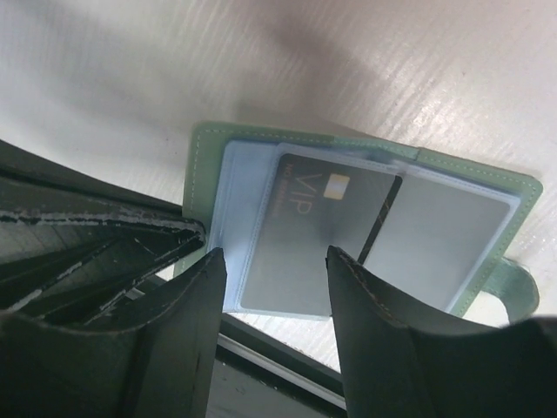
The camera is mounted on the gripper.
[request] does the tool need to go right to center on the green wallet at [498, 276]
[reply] yes
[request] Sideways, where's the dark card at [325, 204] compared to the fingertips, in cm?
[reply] 2.3 right
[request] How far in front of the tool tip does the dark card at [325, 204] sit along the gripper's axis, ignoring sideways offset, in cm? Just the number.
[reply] 2.1
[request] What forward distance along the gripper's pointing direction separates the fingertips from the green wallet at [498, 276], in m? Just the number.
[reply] 0.006
